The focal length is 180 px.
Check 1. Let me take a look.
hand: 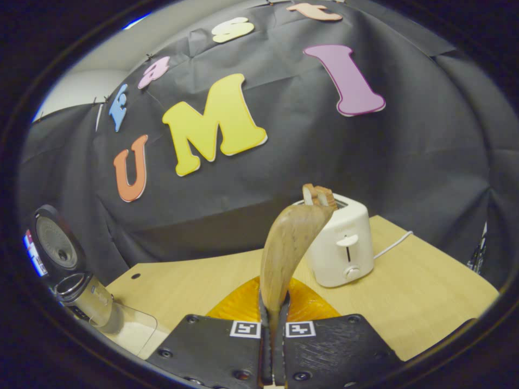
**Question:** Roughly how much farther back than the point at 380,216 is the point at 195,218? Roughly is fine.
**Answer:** 128 millimeters.

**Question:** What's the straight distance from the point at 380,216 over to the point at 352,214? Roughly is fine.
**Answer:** 316 millimeters.

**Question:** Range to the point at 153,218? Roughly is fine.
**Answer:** 675 millimeters.

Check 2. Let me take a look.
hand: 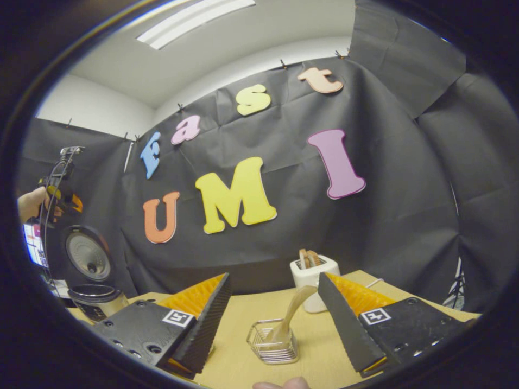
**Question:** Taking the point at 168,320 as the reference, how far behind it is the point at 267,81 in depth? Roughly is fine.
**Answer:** 841 millimeters.

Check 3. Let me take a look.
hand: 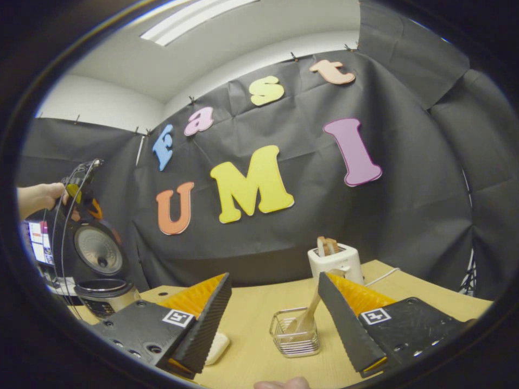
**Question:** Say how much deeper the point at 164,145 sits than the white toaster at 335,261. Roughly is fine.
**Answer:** 751 millimeters.

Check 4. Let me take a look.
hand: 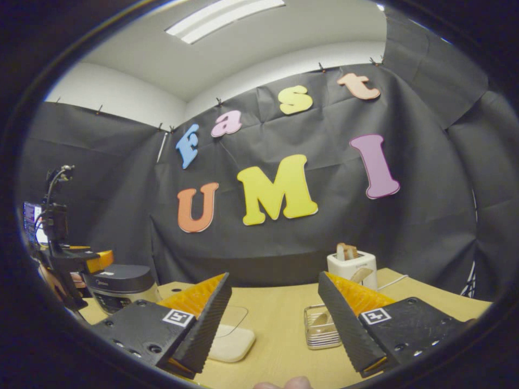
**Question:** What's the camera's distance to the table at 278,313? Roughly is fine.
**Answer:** 424 millimeters.

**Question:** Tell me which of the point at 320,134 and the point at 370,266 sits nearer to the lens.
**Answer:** The point at 370,266.

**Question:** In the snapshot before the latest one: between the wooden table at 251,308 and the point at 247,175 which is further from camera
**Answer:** The point at 247,175.

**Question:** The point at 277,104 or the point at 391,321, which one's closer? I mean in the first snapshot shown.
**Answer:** The point at 391,321.

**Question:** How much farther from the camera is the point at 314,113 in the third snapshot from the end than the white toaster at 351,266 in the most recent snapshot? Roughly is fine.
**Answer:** 309 millimeters.

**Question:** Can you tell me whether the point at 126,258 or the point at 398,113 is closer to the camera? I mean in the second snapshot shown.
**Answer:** The point at 398,113.

